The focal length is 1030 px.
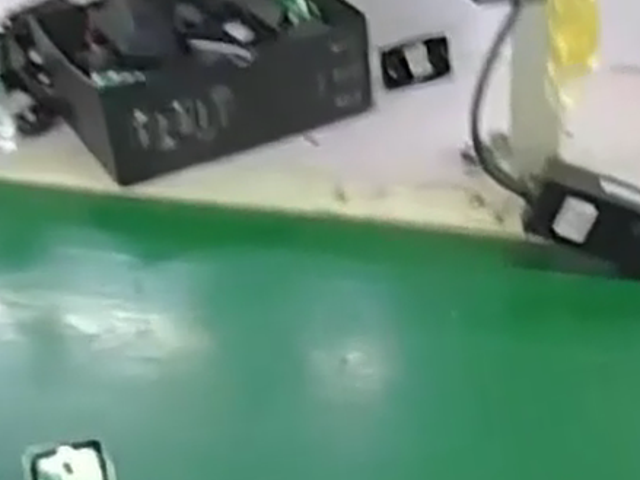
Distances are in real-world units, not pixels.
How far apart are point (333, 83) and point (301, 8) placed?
0.100 meters

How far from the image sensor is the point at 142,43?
2.924 feet

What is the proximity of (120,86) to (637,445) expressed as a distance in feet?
1.836

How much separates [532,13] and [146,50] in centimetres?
35.3

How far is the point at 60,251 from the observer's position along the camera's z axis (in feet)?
3.384

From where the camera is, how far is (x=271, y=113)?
2.900 feet

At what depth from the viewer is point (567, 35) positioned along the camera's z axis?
0.895 feet

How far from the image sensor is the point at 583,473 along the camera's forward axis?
96.6cm

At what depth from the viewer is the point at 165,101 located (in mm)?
828

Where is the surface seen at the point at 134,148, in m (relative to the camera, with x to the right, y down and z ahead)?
(-0.144, -0.072, 0.831)

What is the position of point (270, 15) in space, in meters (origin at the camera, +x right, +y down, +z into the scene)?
(-0.042, -0.201, 0.934)

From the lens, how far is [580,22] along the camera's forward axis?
0.893ft

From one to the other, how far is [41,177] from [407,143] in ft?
1.040

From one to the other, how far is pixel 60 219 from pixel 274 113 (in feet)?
0.832

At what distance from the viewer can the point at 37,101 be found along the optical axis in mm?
952

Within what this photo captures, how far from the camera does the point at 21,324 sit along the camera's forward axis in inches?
40.76

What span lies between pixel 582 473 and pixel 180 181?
1.540 ft

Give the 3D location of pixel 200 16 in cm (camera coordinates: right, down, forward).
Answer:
(-10.3, -19.7, 92.9)
